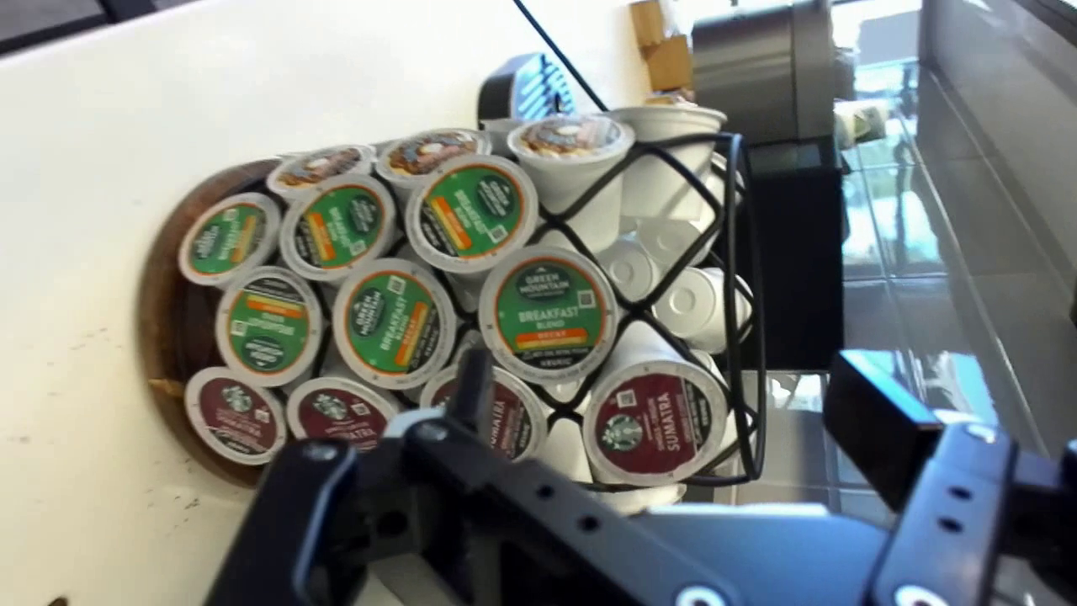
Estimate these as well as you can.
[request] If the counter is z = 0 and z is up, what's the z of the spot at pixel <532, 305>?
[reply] 7.9 in
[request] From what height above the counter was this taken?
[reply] 11.3 in
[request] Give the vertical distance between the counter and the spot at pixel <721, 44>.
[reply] 8.8 in
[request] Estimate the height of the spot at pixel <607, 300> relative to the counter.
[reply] 8.9 in
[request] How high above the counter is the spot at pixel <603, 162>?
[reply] 8.7 in
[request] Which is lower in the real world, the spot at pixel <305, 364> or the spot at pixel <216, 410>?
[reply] the spot at pixel <216, 410>
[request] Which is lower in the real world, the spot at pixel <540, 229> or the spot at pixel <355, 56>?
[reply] the spot at pixel <355, 56>
